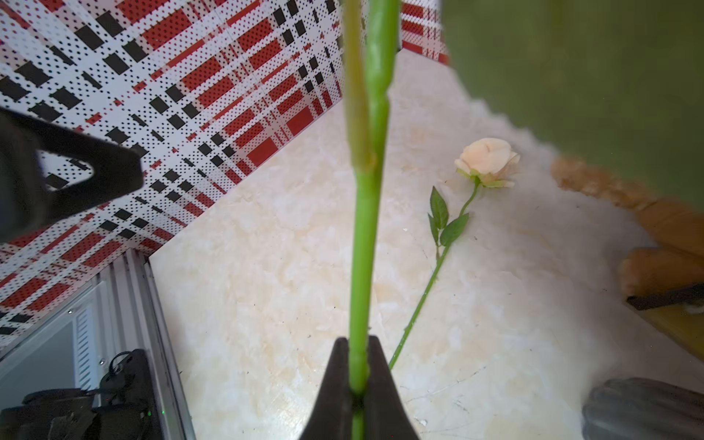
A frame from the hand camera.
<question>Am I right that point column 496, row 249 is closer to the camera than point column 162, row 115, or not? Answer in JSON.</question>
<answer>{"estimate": true}</answer>
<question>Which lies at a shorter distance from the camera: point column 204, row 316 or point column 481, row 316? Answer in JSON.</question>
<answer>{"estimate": "point column 481, row 316"}</answer>
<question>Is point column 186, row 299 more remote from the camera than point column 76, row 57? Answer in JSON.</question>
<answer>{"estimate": true}</answer>
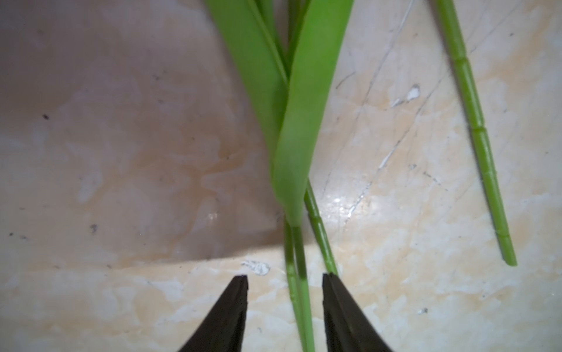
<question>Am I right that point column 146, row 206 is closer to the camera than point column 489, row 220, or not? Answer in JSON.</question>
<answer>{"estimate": true}</answer>
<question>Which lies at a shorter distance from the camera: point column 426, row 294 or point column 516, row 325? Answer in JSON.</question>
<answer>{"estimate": "point column 426, row 294"}</answer>
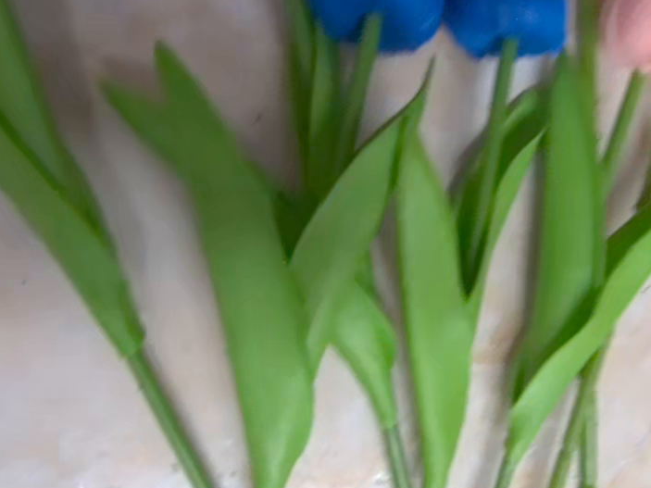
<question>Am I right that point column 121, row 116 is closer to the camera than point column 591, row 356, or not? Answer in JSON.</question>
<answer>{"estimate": true}</answer>
